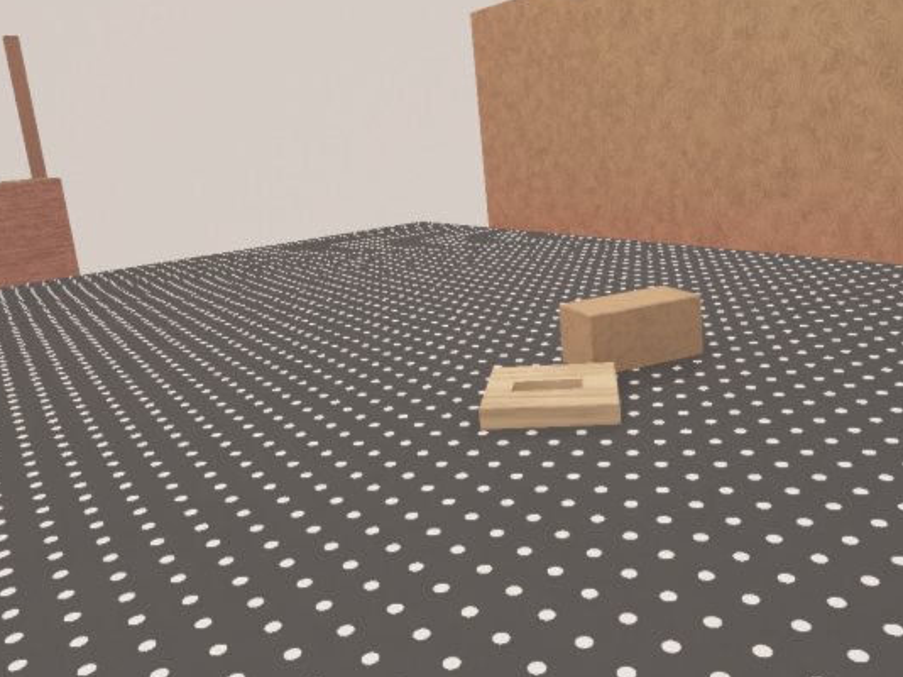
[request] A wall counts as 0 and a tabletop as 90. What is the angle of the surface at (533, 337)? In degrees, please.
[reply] 90 degrees
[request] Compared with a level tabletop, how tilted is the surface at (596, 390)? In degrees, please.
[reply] 0 degrees
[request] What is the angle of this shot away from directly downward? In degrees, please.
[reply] 75 degrees
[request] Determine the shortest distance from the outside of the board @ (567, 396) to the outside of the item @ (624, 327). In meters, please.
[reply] 0.004 metres
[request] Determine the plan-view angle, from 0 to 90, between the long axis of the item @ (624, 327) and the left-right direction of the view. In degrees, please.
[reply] 20 degrees
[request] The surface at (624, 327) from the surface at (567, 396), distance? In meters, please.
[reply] 0.071 metres
